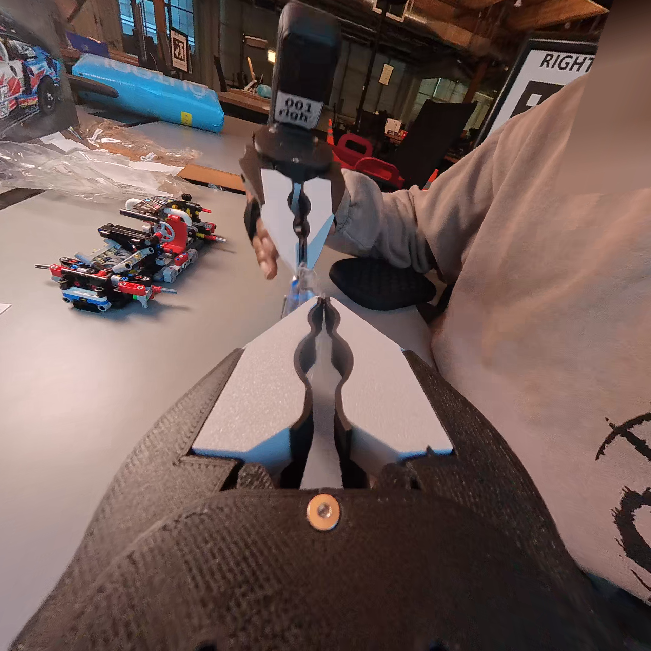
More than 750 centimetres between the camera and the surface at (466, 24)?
No.
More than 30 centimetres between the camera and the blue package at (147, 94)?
Yes.
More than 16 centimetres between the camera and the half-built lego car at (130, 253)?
Yes.
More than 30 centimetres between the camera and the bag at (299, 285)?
No.
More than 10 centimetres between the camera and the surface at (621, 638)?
Yes.
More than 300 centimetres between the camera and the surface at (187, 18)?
Yes.
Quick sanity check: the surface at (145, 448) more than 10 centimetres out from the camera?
No.
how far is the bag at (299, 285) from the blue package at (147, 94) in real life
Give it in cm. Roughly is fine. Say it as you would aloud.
One hundred five centimetres.
